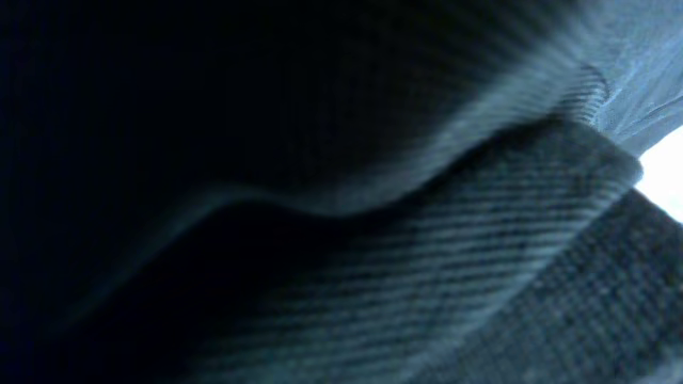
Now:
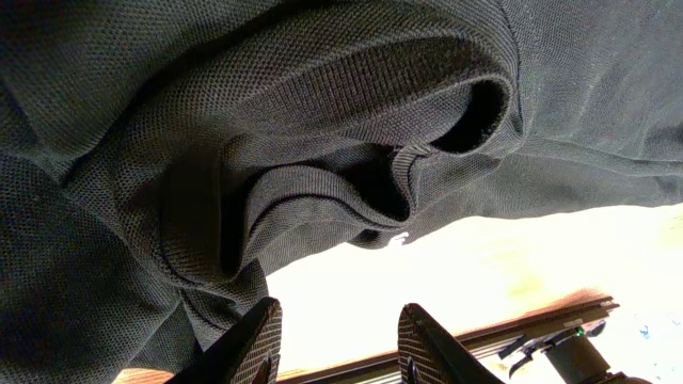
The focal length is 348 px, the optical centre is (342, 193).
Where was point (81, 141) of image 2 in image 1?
moved
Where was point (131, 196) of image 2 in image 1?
moved
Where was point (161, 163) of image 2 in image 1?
moved
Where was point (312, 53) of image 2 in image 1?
moved
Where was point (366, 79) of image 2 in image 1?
moved
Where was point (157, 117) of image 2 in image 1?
moved
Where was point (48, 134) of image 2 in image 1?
moved
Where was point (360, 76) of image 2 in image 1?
moved
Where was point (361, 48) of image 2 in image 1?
moved
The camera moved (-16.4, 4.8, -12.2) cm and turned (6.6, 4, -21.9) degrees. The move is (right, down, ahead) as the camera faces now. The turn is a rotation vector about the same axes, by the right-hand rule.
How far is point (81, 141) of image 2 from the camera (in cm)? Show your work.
Match in image 1: it moved, so can't triangulate
Depth by eye ≈ 7.2 cm
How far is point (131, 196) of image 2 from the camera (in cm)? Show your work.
Match in image 1: it moved, so can't triangulate
Depth by eye ≈ 8.4 cm
